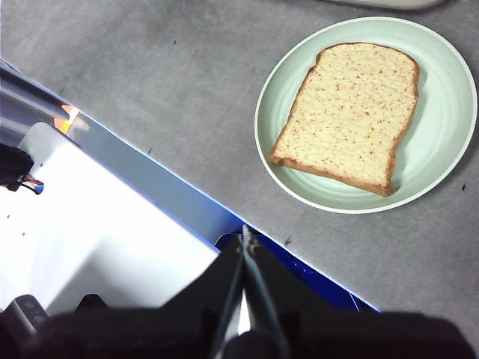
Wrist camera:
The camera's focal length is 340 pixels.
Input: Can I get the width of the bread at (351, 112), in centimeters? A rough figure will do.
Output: Just about 11 cm.
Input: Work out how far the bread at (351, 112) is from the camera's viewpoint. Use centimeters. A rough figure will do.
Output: About 32 cm from the camera.
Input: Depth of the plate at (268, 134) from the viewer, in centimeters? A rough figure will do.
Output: 36 cm.
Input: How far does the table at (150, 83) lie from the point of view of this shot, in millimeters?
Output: It's 466 mm away.
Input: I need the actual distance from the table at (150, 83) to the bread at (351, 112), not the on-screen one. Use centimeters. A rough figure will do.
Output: 28 cm
